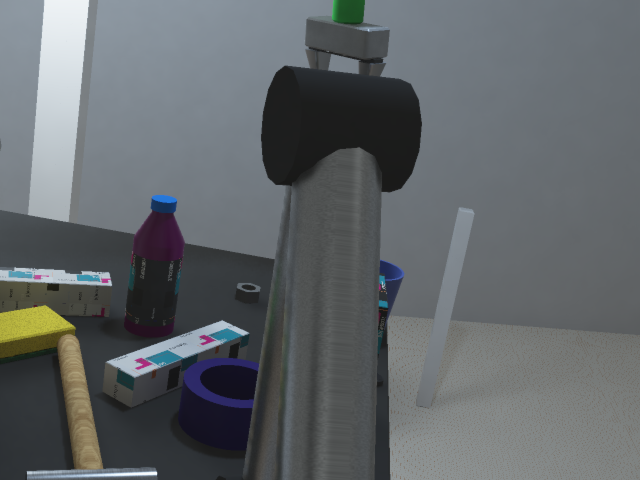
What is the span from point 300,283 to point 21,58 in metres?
2.985

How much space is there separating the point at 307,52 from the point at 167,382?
59.5cm

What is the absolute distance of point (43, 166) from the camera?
234.0 cm

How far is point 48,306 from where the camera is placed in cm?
117.2

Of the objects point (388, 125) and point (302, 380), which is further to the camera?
point (388, 125)

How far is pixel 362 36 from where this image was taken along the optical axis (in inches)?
52.20

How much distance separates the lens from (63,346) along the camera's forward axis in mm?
1052

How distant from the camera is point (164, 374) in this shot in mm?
1025

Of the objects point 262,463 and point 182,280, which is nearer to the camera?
point 262,463

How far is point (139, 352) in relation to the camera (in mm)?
1040

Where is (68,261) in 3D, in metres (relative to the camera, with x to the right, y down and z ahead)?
(-0.356, 0.030, 1.354)

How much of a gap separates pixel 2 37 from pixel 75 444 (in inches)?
105.04

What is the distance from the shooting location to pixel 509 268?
393.6 centimetres

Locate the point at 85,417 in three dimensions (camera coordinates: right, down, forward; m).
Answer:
(-0.224, 0.170, 0.915)

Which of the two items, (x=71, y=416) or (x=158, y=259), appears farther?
(x=158, y=259)

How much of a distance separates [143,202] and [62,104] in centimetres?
126.2

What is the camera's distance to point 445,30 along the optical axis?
3.544 m
